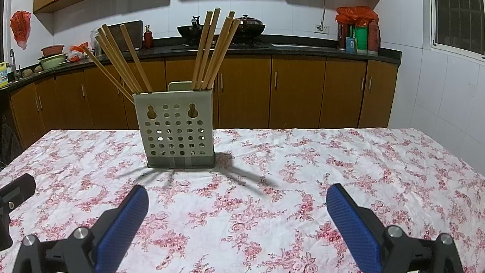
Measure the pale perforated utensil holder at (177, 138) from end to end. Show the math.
Real span ≈ 15.6 cm
Endpoints: (172, 82), (175, 168)
Apparent span = √((175 − 172)² + (168 − 82)²) = 86 px
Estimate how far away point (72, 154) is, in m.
0.400
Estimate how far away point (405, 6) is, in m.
1.205
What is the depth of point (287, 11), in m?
1.823
